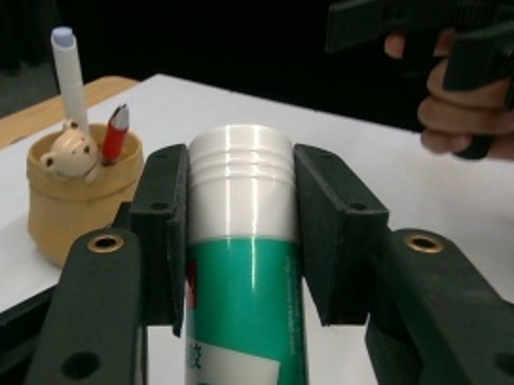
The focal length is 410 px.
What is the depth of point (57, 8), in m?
1.398
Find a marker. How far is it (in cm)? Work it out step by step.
Pixel: (63, 42)
Edge pixels: (61, 26), (78, 126)
Span in pixels = sqrt((78 - 61)^2 + (126 - 26)^2) = 101 px
Physical span: about 5.6 cm
Distance from the camera = focal length * physical span / span in pixels = 410 * 5.6 / 101 = 22.7 cm
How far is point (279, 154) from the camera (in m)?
0.086
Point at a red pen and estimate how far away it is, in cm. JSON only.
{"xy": [120, 118], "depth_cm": 21.7}
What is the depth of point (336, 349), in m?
0.247
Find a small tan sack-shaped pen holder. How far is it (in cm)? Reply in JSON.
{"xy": [74, 203], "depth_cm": 25.8}
